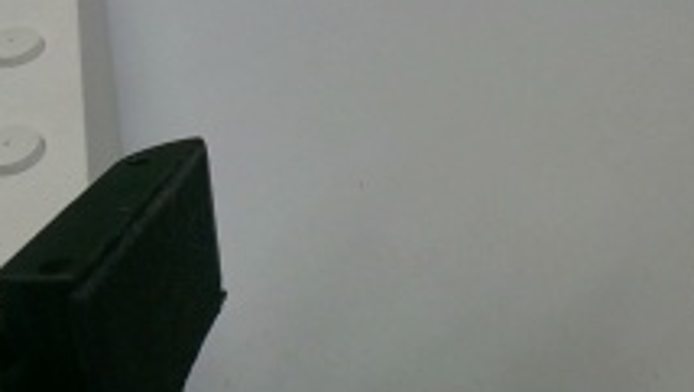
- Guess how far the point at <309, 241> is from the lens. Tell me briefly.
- 185 mm.
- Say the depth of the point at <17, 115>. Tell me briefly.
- About 176 mm from the camera.
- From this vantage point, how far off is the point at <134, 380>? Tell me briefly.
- Roughly 82 mm.
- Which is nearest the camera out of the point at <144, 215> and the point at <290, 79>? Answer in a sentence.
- That's the point at <144, 215>.
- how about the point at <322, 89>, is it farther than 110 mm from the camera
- Yes.
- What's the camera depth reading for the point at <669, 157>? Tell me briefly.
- Roughly 199 mm.
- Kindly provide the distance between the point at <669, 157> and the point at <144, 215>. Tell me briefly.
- ~164 mm
